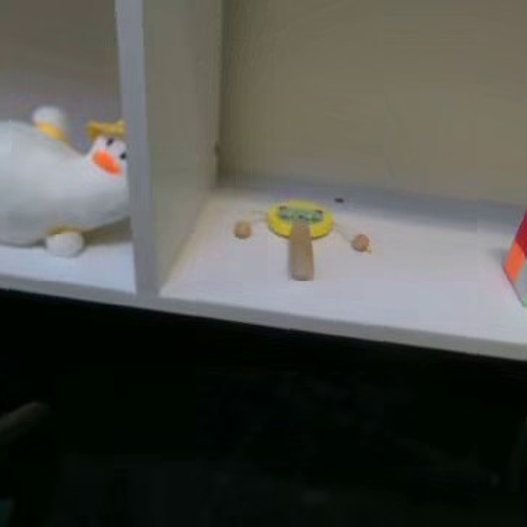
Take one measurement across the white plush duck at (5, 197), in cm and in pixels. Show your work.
Physical span ~ 7.6 cm
Edge pixels: (0, 242), (16, 122)
Span in the image = sqrt((16 - 0)**2 + (242 - 122)**2) = 121 px
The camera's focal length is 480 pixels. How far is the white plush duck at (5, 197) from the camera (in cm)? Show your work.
Depth = focal length * physical span / span in the image = 480 * 7.6 / 121 = 30.1 cm
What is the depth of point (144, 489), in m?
0.278
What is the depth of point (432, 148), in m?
0.410
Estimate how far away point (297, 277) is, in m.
0.313
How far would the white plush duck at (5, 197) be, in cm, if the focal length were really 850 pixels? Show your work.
Depth = focal length * physical span / span in the image = 850 * 7.6 / 121 = 53.4 cm
